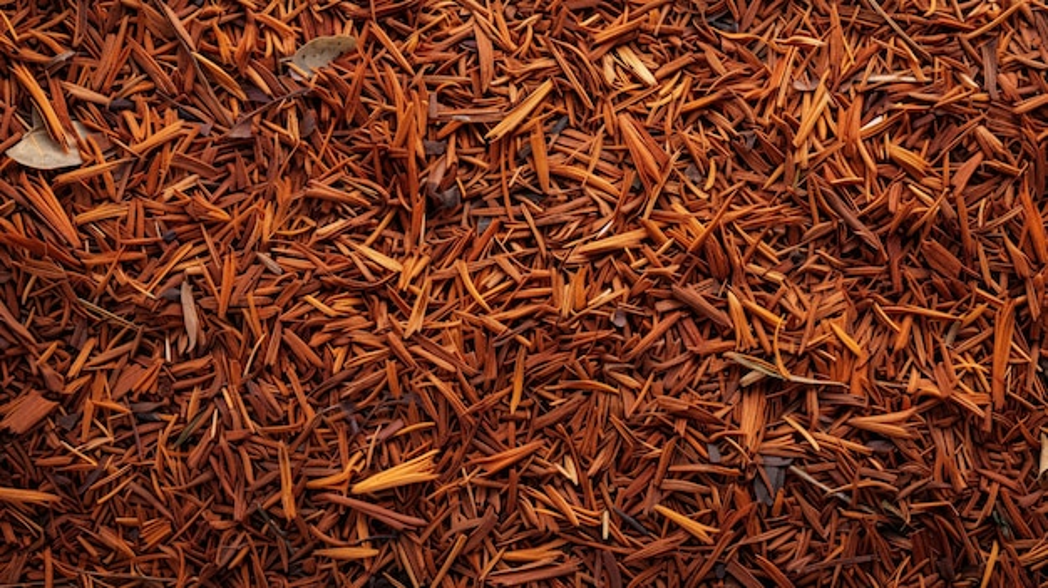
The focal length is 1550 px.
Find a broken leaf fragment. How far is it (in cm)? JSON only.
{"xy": [322, 52], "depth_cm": 90.6}
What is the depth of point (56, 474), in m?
0.886
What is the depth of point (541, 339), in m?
0.880
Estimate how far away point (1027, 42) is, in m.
0.912
